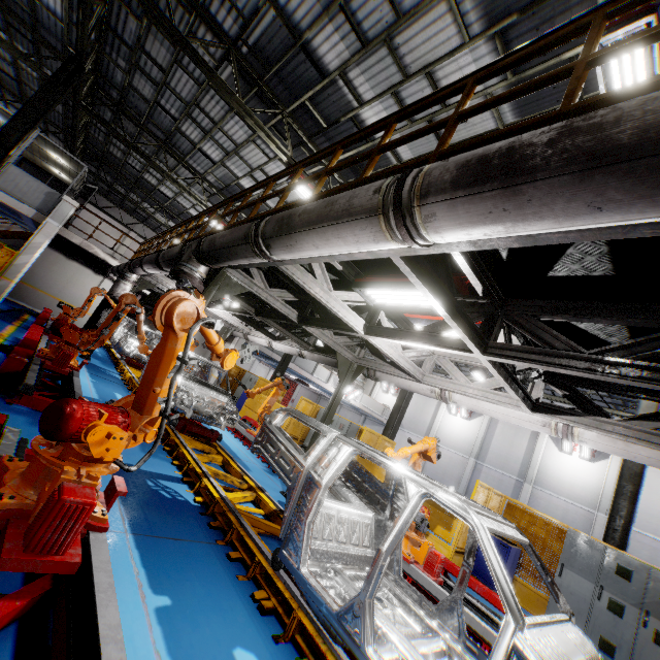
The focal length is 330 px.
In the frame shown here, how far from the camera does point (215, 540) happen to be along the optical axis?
4.11 metres

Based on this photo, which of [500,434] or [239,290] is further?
[500,434]

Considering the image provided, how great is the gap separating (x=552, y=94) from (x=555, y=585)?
790cm

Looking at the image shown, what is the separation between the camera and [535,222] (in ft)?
5.28

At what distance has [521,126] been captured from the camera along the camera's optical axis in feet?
7.97

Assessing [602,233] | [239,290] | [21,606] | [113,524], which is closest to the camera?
[602,233]

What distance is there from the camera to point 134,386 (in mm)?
10383

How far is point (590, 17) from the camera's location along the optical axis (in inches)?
99.4

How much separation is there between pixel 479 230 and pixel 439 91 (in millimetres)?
2642

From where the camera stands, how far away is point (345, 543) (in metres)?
4.16

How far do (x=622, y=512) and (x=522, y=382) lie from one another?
7.08 meters

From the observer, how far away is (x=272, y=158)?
11805 mm

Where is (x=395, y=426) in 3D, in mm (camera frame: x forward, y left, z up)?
(14109, -2800, -4123)

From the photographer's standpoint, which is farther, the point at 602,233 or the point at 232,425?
the point at 232,425

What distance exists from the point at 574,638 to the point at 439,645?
142 centimetres

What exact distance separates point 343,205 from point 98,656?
9.96 feet

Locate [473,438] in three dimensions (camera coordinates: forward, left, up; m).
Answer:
(26.55, -11.57, -8.75)

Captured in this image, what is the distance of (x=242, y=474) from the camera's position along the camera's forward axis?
6.53 metres

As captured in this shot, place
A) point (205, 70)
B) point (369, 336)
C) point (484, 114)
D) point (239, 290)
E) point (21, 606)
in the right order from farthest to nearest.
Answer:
1. point (205, 70)
2. point (484, 114)
3. point (239, 290)
4. point (369, 336)
5. point (21, 606)

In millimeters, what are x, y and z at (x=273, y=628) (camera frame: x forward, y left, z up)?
(3113, 530, -2817)

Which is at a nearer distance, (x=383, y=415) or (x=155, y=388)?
(x=155, y=388)

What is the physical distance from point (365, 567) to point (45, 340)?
9753 millimetres

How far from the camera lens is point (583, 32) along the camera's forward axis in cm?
257
